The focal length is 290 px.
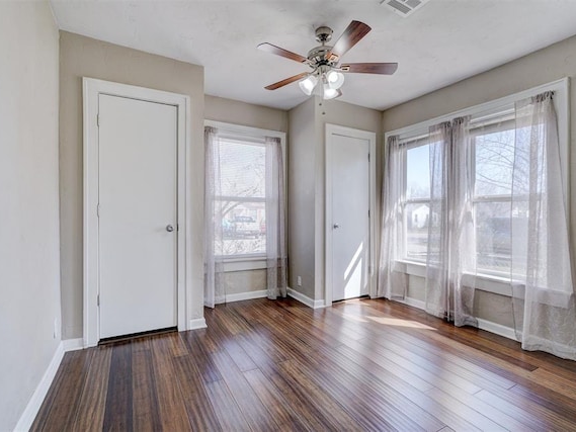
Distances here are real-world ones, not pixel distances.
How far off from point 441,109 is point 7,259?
3963 millimetres

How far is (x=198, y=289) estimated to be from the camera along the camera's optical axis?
2.96 metres

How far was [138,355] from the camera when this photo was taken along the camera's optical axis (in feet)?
7.86

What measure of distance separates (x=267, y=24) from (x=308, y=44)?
16.2 inches

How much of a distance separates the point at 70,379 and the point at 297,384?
157 centimetres

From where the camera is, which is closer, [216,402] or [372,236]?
[216,402]

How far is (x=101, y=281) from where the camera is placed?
101 inches

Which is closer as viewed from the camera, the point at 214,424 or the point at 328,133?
the point at 214,424

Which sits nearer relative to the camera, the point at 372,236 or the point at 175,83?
the point at 175,83

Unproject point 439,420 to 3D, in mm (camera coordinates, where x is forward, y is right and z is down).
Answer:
(1637, 862, 1157)

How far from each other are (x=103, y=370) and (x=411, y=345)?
248cm

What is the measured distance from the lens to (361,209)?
3981mm

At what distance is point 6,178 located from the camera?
1.41 metres

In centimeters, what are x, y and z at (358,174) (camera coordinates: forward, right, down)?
(396, 97, -57)

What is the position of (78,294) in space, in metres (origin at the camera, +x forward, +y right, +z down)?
(2.49, -1.75, 0.66)

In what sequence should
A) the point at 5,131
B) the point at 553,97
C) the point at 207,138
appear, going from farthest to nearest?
the point at 207,138, the point at 553,97, the point at 5,131

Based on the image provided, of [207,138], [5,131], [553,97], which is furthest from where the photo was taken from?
[207,138]

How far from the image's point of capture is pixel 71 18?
2272 millimetres

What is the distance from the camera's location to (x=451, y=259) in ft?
10.2

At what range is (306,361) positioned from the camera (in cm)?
230

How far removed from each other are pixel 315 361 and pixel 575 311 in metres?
2.12

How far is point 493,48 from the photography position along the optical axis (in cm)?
250

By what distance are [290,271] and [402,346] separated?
192 cm
